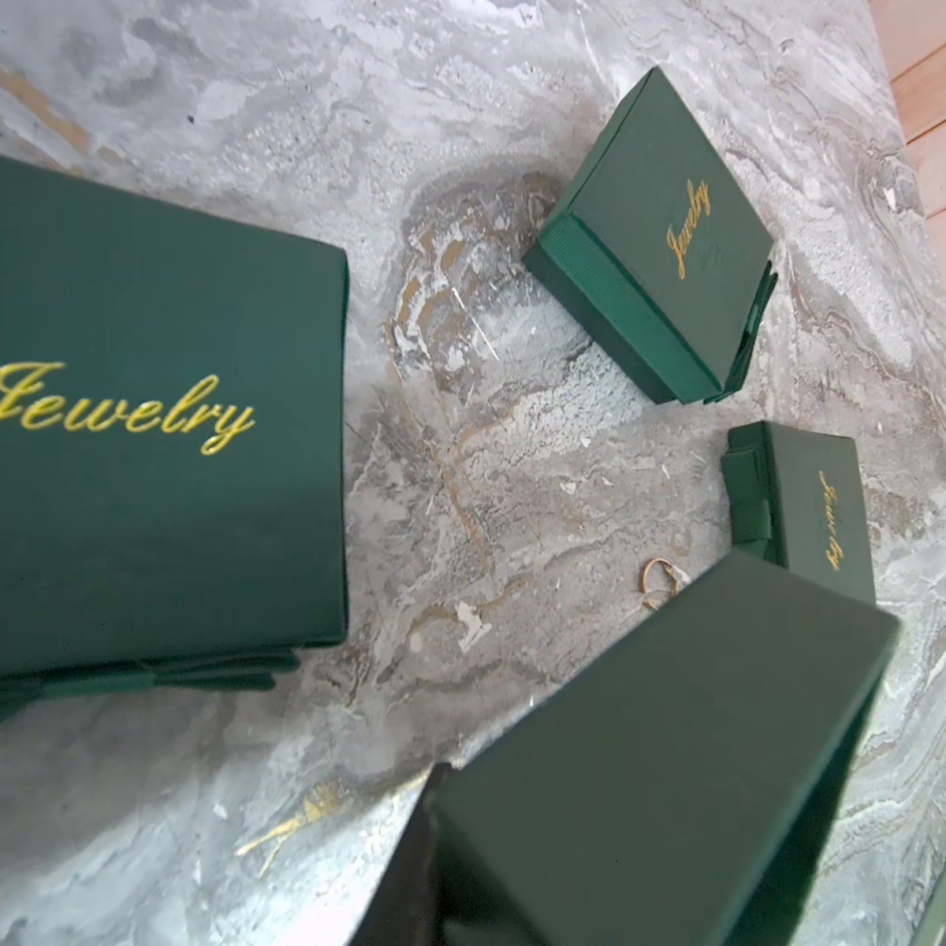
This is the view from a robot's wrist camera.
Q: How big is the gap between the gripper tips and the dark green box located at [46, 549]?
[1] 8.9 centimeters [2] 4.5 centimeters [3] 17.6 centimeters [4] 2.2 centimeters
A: 1
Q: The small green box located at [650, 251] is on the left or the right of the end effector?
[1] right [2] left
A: 1
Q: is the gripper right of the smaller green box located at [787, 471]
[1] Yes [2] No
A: 2
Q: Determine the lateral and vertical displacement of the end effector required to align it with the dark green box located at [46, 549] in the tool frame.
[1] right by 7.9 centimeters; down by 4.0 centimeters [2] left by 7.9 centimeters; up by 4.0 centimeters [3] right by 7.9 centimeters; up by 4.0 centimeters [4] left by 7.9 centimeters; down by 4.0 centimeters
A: 2
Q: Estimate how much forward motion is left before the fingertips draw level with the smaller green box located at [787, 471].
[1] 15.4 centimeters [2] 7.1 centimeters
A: 1
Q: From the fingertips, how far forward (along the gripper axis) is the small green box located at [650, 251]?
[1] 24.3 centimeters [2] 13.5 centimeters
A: 2
